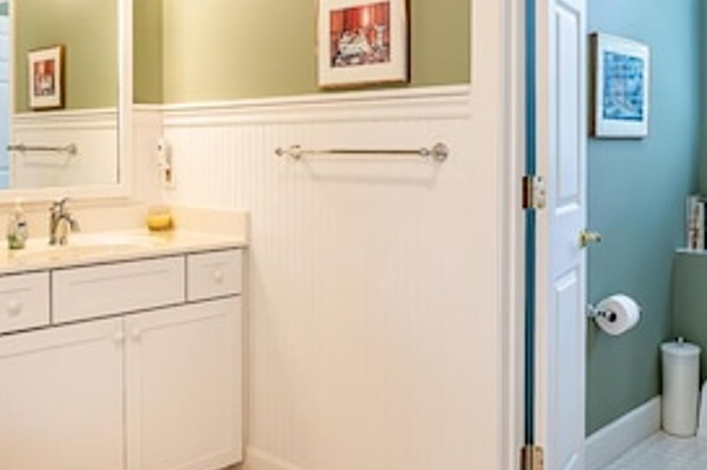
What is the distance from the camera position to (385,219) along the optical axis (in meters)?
2.42

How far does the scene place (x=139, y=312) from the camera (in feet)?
8.49

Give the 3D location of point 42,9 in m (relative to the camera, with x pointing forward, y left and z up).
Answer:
(2.78, 1.14, 0.83)

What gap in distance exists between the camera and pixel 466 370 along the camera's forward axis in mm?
2270

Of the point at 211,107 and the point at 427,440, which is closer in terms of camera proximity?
the point at 427,440

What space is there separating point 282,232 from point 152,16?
3.61ft

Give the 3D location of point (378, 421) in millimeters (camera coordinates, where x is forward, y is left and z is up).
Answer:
(2524, -73, -563)

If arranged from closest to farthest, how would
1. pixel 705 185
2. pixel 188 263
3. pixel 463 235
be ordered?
pixel 463 235 < pixel 188 263 < pixel 705 185

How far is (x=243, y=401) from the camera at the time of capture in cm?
294

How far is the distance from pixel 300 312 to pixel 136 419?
62cm

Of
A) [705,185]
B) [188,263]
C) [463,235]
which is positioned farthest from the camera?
[705,185]

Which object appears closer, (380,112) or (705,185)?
(380,112)

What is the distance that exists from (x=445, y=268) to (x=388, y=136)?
0.43 metres

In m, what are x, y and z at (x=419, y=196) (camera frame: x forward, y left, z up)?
(2.33, -0.19, 0.12)

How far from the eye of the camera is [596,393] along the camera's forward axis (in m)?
3.09

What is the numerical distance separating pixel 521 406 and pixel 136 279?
1246 mm

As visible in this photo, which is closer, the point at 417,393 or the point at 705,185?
the point at 417,393

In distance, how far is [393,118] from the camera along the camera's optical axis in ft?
7.73

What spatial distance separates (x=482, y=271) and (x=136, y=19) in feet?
5.85

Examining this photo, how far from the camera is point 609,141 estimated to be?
3050 mm

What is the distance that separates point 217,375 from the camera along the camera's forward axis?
2837 millimetres

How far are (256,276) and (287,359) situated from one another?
0.31 metres

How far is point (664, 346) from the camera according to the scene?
3.48 m
